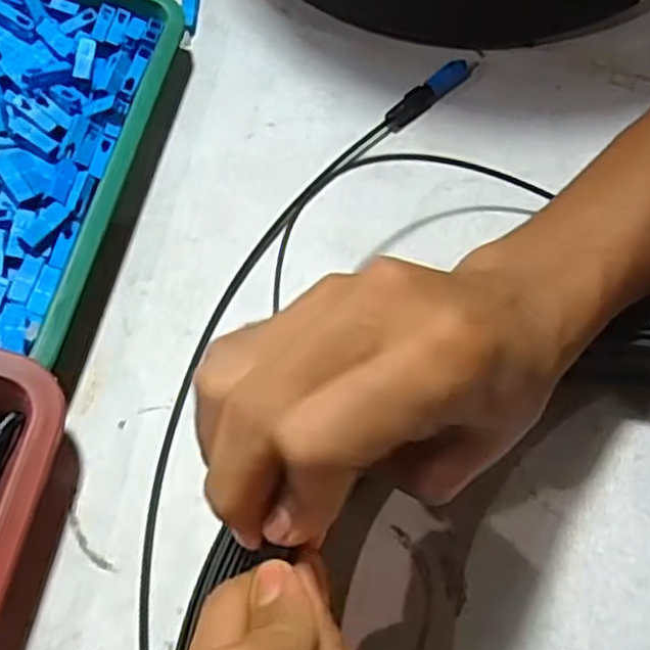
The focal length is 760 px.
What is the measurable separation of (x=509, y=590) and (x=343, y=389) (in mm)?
153

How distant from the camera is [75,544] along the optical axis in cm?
32.1

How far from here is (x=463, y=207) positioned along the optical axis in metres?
0.378

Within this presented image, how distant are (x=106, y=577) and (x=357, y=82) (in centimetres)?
28.2

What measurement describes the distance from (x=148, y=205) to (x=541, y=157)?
0.205 m

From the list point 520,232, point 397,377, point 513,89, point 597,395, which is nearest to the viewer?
point 397,377

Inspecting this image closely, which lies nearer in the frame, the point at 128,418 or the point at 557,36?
the point at 128,418

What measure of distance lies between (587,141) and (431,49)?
107 mm

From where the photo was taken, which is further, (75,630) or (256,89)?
(256,89)

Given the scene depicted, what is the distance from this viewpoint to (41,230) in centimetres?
36.0

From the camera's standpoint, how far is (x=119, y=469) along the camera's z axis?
0.335 metres

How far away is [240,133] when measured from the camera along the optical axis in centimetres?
41.3

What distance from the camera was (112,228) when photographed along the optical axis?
387 millimetres

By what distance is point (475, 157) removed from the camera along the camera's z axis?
0.389 metres

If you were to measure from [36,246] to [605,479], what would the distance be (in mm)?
270

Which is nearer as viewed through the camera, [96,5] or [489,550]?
[489,550]

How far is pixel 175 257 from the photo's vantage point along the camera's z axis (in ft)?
1.241

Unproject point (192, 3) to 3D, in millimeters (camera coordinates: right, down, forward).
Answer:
(-80, -197, 450)

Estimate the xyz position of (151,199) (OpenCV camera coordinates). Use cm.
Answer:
(-8.9, -6.7, 39.5)

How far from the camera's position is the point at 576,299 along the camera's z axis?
0.252 m

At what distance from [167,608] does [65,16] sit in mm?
312

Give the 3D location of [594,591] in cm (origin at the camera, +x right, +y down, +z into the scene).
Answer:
(10.1, 9.8, 29.5)

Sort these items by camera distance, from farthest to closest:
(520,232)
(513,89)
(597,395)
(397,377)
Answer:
(513,89) > (597,395) > (520,232) > (397,377)
